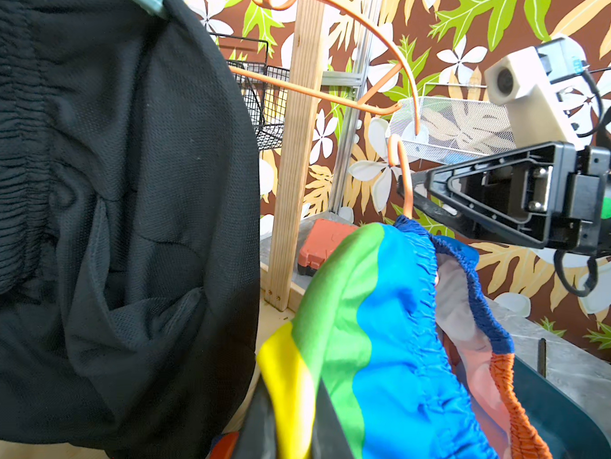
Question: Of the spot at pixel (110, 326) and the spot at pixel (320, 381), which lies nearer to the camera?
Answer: the spot at pixel (320, 381)

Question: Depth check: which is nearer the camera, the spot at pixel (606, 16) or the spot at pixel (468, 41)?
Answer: the spot at pixel (606, 16)

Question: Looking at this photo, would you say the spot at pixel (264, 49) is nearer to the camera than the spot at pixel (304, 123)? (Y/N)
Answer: N

